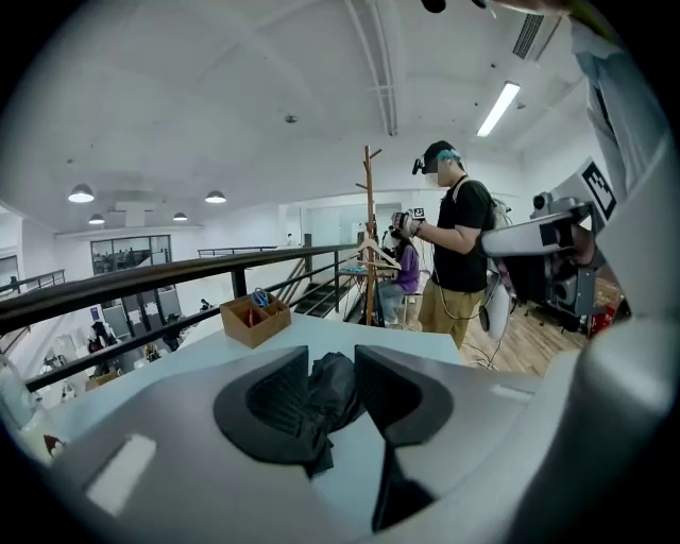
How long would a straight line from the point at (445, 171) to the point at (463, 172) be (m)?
Approx. 0.105 m.
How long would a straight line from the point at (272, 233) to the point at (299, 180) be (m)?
Approx. 1.685 m.
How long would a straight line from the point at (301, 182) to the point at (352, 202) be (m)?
Approx. 1.621 m.
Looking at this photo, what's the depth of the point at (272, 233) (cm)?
Approx. 444.8 cm.
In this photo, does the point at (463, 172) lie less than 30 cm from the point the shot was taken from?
No.
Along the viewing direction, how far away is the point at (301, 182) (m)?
Approx. 3.733 m.
